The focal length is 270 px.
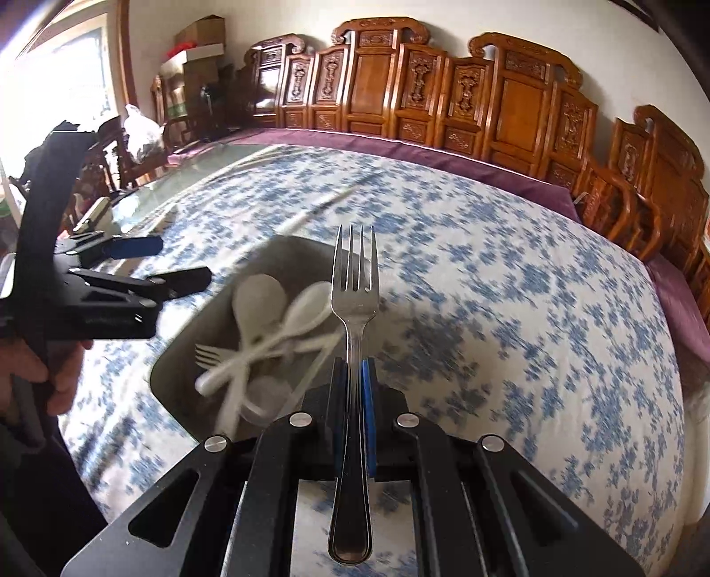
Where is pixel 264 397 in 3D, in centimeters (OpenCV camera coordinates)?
(-7.5, 8.2, 21.3)

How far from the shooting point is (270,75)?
121.8 cm

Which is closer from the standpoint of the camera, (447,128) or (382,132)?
(447,128)

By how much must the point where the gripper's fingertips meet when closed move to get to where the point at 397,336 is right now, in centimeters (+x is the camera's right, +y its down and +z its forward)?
(4.2, -0.1, 13.3)

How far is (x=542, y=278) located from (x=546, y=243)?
10.7 cm

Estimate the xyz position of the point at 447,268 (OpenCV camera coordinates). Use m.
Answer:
(0.119, -0.039, 0.328)

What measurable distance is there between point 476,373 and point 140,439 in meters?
0.330

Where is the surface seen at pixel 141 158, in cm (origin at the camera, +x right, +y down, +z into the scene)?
(-135.0, -89.7, 116.9)

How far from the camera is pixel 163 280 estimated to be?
134mm

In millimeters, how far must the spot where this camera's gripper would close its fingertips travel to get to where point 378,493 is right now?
115

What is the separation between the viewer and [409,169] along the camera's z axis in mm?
552

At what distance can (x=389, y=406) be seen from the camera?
89 millimetres

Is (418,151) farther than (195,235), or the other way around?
(418,151)

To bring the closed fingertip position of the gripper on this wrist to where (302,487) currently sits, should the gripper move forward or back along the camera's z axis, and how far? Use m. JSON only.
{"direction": "forward", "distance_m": 0.039}

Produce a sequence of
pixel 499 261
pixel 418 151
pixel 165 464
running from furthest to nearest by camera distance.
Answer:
pixel 418 151
pixel 499 261
pixel 165 464

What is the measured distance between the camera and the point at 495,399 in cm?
21.2

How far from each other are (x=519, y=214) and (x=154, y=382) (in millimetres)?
596

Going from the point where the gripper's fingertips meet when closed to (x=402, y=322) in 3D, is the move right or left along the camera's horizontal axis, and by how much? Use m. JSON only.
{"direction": "right", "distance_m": 0.049}

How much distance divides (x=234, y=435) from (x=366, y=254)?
17.4 cm

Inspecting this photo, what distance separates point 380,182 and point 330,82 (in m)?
1.113

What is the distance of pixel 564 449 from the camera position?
0.168 meters

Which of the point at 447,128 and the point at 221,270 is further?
the point at 447,128

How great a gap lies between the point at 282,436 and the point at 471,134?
127.3 cm

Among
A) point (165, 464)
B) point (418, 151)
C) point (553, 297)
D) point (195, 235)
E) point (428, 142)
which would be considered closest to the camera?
point (165, 464)

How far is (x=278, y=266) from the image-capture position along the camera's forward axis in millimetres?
289

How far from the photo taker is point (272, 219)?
1.343 feet

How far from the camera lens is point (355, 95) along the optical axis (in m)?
1.093
